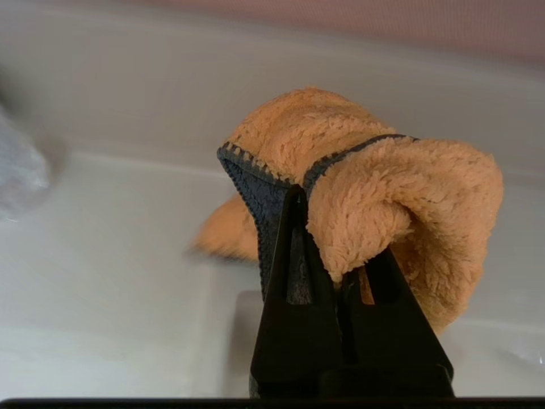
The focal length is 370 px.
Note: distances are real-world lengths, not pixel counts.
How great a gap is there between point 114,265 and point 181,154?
4.03 inches

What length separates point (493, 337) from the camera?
257 mm

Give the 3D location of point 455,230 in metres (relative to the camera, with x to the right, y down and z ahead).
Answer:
(0.047, 0.007, 0.092)

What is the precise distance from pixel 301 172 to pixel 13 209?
0.282 meters

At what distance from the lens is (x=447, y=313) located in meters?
0.108

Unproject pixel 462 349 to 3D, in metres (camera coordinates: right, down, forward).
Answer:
(0.140, 0.107, 0.262)

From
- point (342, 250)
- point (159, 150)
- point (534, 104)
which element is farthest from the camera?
point (159, 150)

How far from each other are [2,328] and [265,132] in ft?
0.810

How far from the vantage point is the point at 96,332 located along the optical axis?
260mm

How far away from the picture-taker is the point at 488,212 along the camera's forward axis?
94mm

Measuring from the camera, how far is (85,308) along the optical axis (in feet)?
0.876

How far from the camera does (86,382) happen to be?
245 millimetres

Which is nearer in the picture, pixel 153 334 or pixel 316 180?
pixel 316 180

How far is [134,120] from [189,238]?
0.324ft

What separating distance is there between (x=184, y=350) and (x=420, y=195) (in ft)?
0.717

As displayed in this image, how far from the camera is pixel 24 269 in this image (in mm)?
278

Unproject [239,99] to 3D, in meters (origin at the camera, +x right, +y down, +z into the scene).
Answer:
(-0.022, -0.071, 0.251)

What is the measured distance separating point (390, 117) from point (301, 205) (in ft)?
0.562

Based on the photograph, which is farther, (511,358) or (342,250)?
(511,358)

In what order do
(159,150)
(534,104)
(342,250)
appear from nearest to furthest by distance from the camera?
(342,250)
(534,104)
(159,150)

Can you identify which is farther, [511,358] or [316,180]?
[511,358]

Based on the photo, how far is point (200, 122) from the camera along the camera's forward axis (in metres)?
0.275

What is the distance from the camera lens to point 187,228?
0.982 feet
